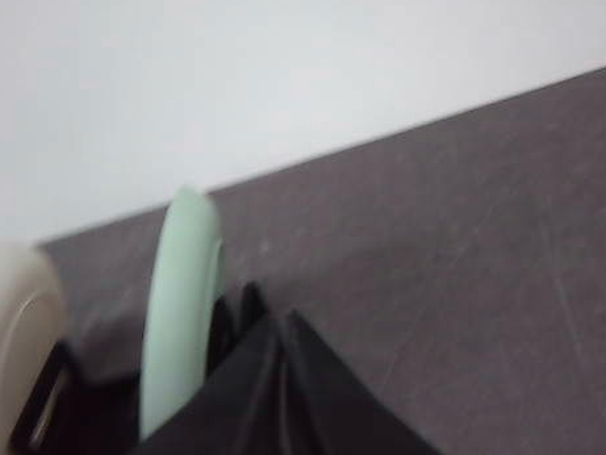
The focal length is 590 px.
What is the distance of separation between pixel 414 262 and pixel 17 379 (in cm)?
34.0

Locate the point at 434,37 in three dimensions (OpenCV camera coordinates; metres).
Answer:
(0.162, -0.235, 0.730)

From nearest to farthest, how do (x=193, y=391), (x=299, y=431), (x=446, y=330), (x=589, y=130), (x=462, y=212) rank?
1. (x=299, y=431)
2. (x=193, y=391)
3. (x=446, y=330)
4. (x=462, y=212)
5. (x=589, y=130)

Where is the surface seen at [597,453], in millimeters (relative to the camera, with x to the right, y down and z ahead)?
(170, 130, 360)

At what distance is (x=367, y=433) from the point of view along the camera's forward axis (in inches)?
3.21

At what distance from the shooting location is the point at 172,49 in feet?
2.39

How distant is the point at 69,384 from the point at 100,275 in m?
0.23

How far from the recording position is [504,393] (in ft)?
1.35

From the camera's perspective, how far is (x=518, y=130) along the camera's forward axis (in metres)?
0.69

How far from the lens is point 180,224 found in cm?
36.1

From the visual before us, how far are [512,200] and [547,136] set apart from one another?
0.400 feet

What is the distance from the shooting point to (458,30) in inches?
28.59

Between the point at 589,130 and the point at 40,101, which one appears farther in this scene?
the point at 40,101

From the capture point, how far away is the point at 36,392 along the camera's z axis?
1.477 feet

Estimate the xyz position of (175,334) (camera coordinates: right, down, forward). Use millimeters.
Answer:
(-71, 60, 333)

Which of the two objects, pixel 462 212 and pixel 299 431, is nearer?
pixel 299 431

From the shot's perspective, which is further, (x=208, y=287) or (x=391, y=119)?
(x=391, y=119)

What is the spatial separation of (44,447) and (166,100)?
0.45 meters

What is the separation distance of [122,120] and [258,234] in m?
0.26

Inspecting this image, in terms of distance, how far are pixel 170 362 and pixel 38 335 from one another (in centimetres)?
18.2

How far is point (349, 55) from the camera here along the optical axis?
0.74 metres

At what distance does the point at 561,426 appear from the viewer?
0.38 meters

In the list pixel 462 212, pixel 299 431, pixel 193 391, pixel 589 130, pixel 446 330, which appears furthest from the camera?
pixel 589 130
